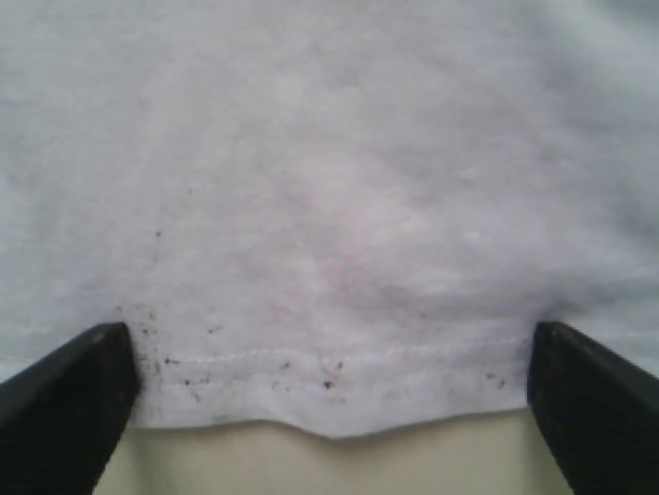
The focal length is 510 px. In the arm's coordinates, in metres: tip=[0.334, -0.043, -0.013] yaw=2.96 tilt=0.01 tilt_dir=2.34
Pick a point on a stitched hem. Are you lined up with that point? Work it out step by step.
Stitched hem: pixel (330, 371)
Going straight down, the gripper lands at: (334, 352)
Error right in the image ≈ -0.001 m
Error up in the image ≈ -0.005 m
Image right, in the arm's axes = (cos(yaw), sin(yaw)) = (cos(2.96), sin(2.96)) = (-0.984, 0.181)
Image up, in the arm's axes = (-sin(yaw), cos(yaw)) = (-0.181, -0.984)
Move = error right * image right + error up * image up = -0.001 * (-0.984, 0.181) + (-0.005) * (-0.181, -0.984) = (0.002, 0.005) m
Target = tip + move = (0.334, -0.043) + (0.002, 0.005) = (0.336, -0.038) m
Distance to move = sqrt(0.002^2 + 0.005^2) = 0.005 m
Lined up (within 0.02 m)? 0.005 < 0.02, so yes
